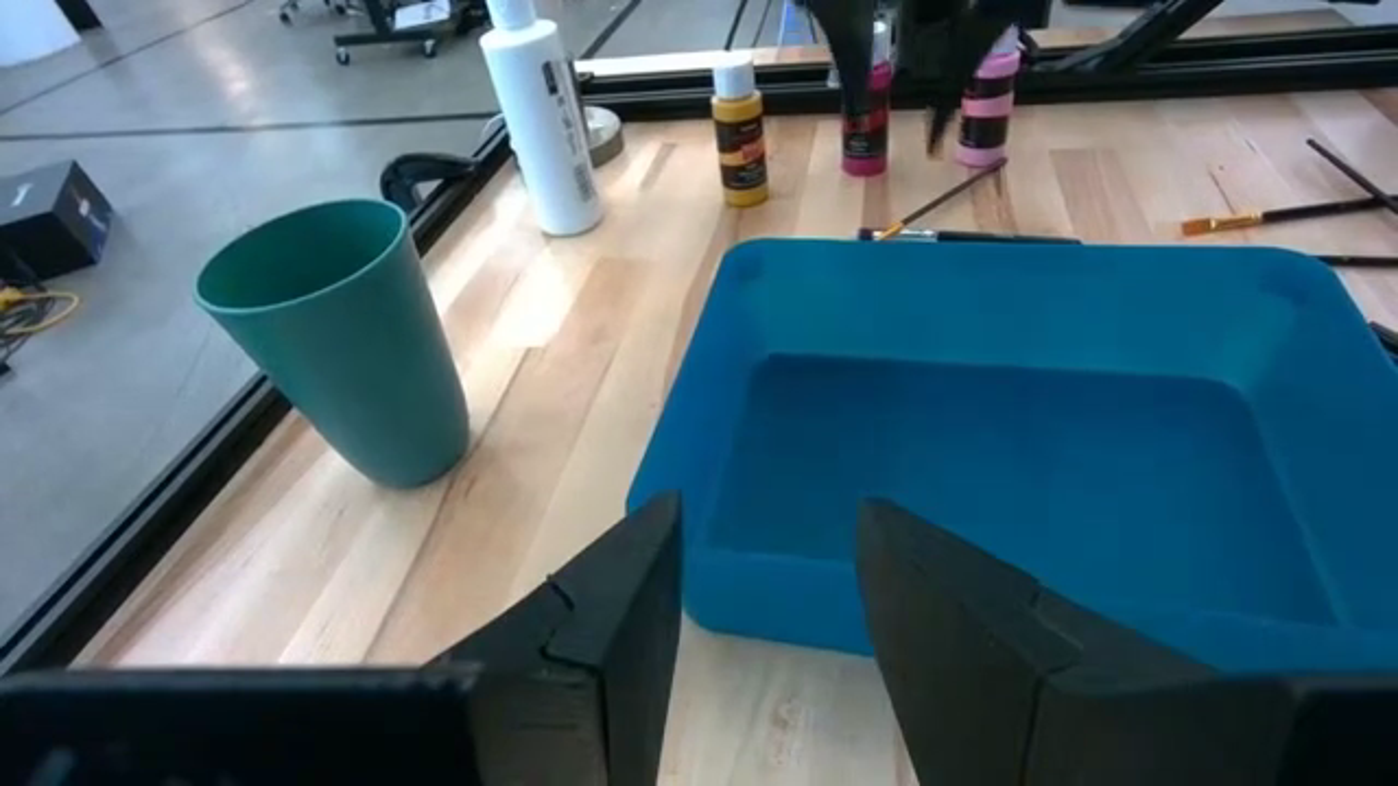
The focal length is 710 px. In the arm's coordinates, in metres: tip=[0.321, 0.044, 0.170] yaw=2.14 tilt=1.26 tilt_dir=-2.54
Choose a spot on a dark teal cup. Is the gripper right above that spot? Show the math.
Dark teal cup: at (376, 367)
Going straight down, the gripper lands: below the picture
Offset right in the picture ≈ -0.162 m
Offset up in the picture ≈ 0.173 m
Picture right, in the arm's axes = (cos(yaw), sin(yaw)) = (cos(2.14), sin(2.14)) = (-0.539, 0.842)
Picture up, in the arm's axes = (-sin(yaw), cos(yaw)) = (-0.842, -0.539)
Move = offset right * picture right + offset up * picture up = -0.162 * (-0.539, 0.842) + 0.173 * (-0.842, -0.539) = (-0.058, -0.230) m
New position = tip + move = (0.321, 0.044) + (-0.058, -0.230) = (0.263, -0.186) m
Length of the move = sqrt((-0.058)^2 + (-0.230)^2) = 0.237 m
Lined up (within 0.02 m)? 0.237 >= 0.02, so no
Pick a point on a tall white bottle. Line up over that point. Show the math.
Tall white bottle: at (527, 62)
Going straight down, the gripper lands: below the picture
Offset right in the picture ≈ -0.122 m
Offset up in the picture ≈ 0.394 m
Picture right, in the arm's axes = (cos(yaw), sin(yaw)) = (cos(2.14), sin(2.14)) = (-0.539, 0.842)
Picture up, in the arm's axes = (-sin(yaw), cos(yaw)) = (-0.842, -0.539)
Move = offset right * picture right + offset up * picture up = -0.122 * (-0.539, 0.842) + 0.394 * (-0.842, -0.539) = (-0.266, -0.315) m
New position = tip + move = (0.321, 0.044) + (-0.266, -0.315) = (0.055, -0.271) m
Length of the move = sqrt((-0.266)^2 + (-0.315)^2) = 0.412 m
Lined up to begin with (within 0.02 m)? 0.412 >= 0.02, so no
